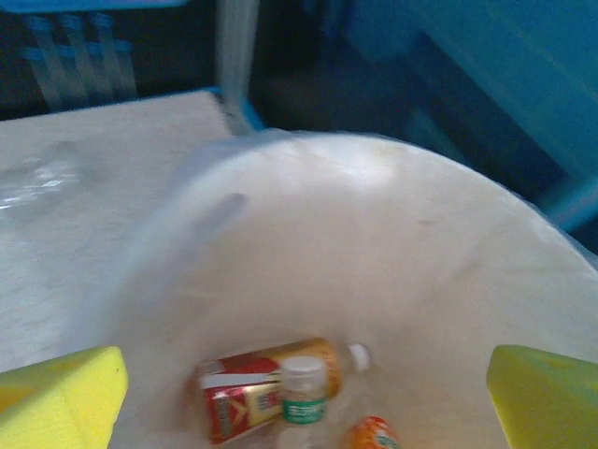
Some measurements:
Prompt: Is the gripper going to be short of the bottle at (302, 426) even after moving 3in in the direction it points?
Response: Yes

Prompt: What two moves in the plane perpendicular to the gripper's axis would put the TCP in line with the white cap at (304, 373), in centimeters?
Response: right 0.1 and down 19.3

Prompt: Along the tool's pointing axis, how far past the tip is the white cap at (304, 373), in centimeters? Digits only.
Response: 17.1

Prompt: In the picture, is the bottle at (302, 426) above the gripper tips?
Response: No

